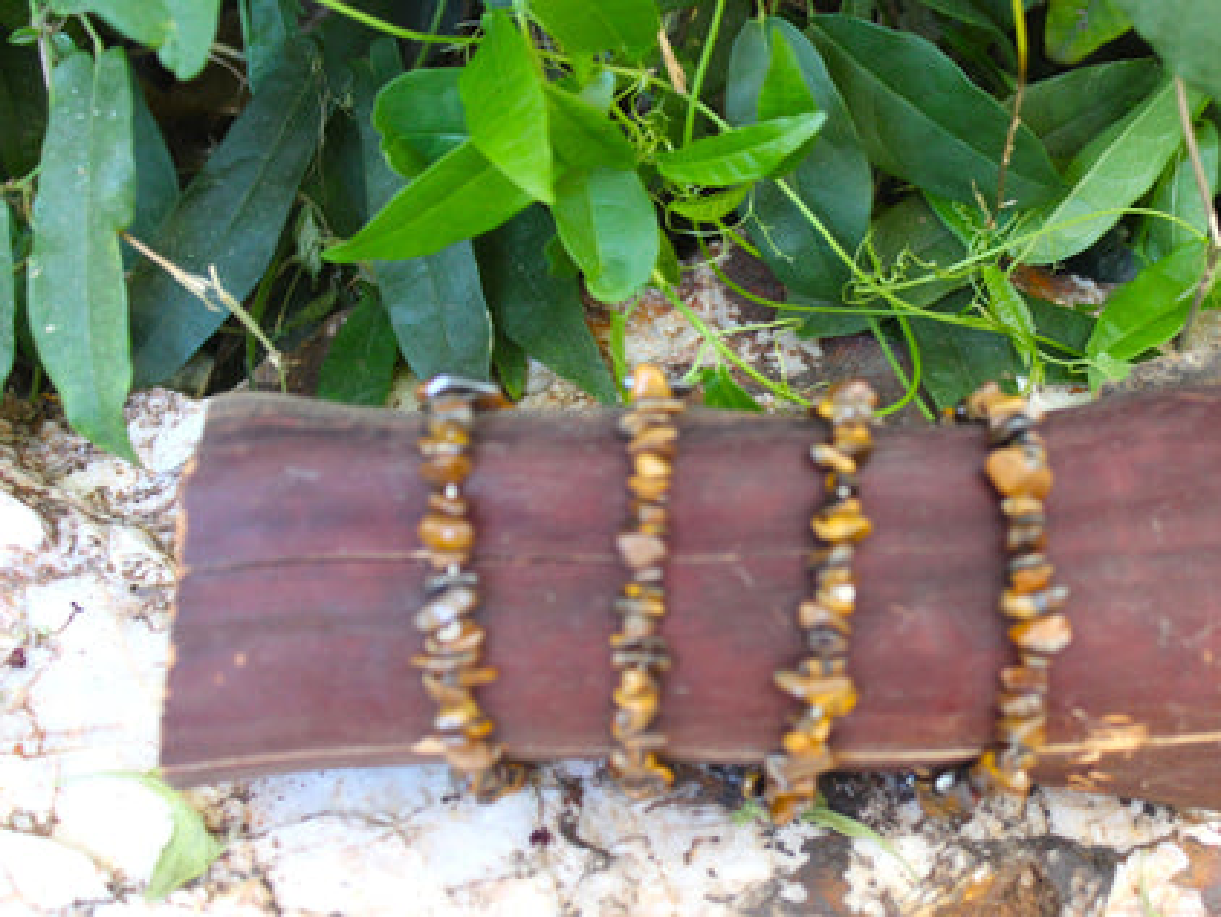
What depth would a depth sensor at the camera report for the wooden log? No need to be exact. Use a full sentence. The picture puts the wooden log at a depth of 26 centimeters.
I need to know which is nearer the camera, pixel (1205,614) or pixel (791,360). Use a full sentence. Pixel (1205,614) and pixel (791,360) differ in depth, and the closer of them is pixel (1205,614).
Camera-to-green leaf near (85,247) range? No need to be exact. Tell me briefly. The green leaf near (85,247) sits 29 centimeters from the camera.
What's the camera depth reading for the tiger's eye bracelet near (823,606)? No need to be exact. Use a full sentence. In this image, the depth of the tiger's eye bracelet near (823,606) is roughly 26 centimeters.
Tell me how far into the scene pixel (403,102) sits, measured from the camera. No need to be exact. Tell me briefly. Looking through the camera, pixel (403,102) is about 29 centimeters away.
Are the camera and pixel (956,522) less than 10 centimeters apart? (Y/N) N
